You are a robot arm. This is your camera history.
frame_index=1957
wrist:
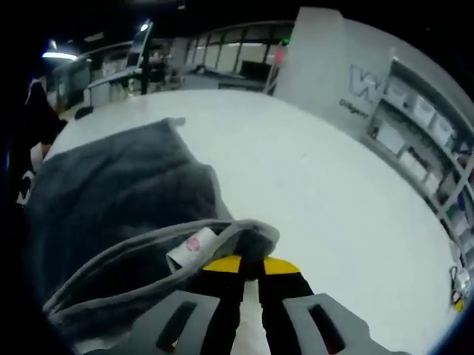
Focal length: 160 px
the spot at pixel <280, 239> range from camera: 15.5 cm.
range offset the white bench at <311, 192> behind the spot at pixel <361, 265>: 8.8 cm.
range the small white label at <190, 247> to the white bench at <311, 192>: 19.6 cm.
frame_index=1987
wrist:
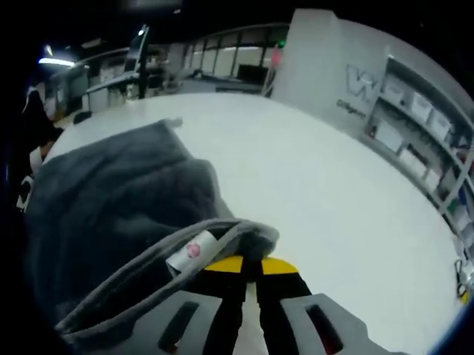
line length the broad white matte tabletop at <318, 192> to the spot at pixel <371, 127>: 213.1 cm.
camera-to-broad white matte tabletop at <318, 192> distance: 21.9 cm.
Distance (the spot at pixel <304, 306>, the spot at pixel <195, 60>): 662.4 cm.
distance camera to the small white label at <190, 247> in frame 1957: 8.4 cm.
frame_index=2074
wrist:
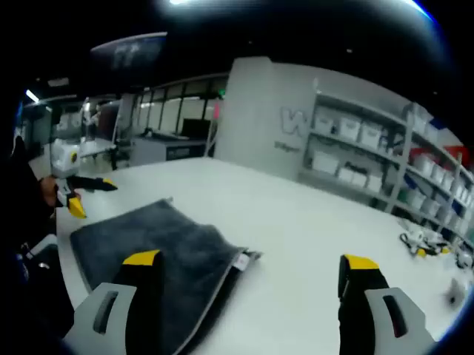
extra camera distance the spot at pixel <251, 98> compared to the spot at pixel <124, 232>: 237.3 cm.
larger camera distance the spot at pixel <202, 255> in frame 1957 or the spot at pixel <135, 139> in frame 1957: The spot at pixel <135, 139> in frame 1957.
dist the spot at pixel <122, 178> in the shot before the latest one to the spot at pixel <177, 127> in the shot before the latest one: 20.7 cm.
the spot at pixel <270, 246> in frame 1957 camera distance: 9.8 cm.
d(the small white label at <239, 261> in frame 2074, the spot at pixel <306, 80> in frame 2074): 303.8 cm.
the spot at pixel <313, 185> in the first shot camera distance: 24.1 cm.
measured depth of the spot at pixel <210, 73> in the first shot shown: 206.2 cm.
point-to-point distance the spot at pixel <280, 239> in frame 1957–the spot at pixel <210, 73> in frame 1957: 276.6 cm.
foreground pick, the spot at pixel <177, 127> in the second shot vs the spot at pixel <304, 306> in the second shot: The spot at pixel <304, 306> in the second shot.
